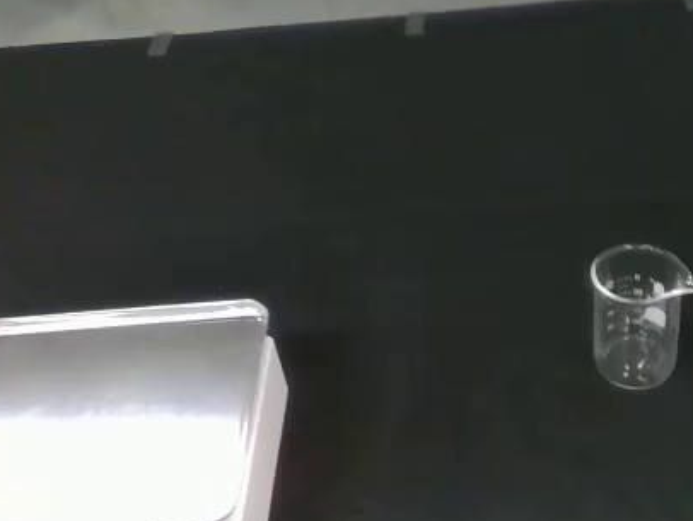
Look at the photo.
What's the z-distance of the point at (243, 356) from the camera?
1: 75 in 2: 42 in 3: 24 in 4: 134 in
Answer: 3: 24 in
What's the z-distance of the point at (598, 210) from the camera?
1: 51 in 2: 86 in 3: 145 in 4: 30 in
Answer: 4: 30 in
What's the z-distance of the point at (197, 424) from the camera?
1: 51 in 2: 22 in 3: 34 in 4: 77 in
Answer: 2: 22 in
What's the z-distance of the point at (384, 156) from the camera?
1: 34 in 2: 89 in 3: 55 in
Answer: 1: 34 in
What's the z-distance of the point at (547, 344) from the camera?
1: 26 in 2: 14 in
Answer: 1: 26 in
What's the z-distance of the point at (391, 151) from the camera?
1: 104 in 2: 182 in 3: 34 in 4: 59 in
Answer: 3: 34 in
